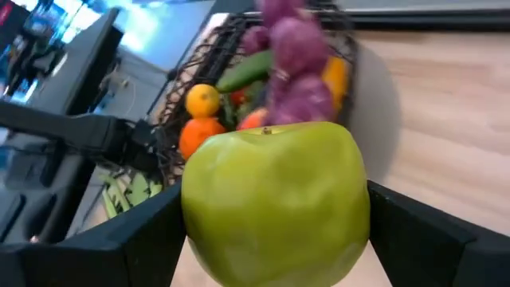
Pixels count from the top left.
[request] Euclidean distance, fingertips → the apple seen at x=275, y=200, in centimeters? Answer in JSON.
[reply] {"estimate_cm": 3.2}
